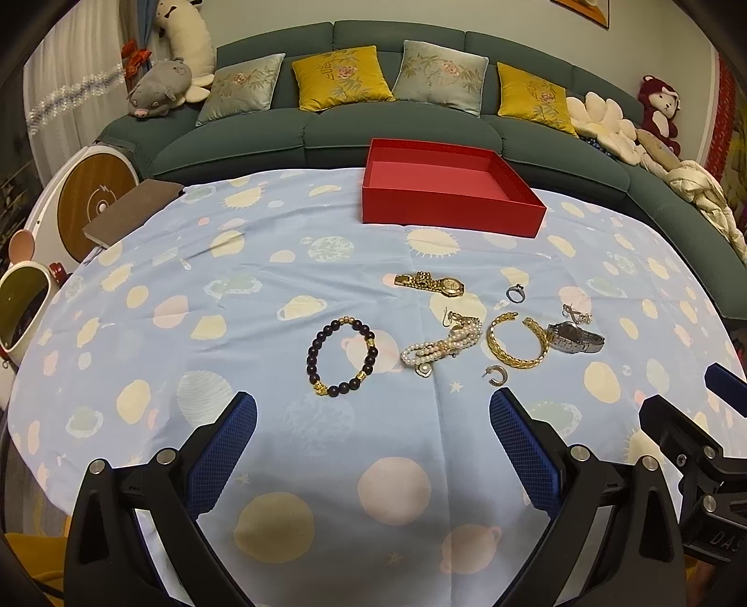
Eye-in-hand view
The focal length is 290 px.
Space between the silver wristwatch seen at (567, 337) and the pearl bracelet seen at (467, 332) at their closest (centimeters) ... 6.7
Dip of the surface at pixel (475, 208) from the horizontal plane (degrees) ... 89
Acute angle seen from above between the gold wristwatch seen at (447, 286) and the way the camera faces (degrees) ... 75
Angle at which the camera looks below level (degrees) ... 47
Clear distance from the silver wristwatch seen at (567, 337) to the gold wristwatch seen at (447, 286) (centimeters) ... 8.9
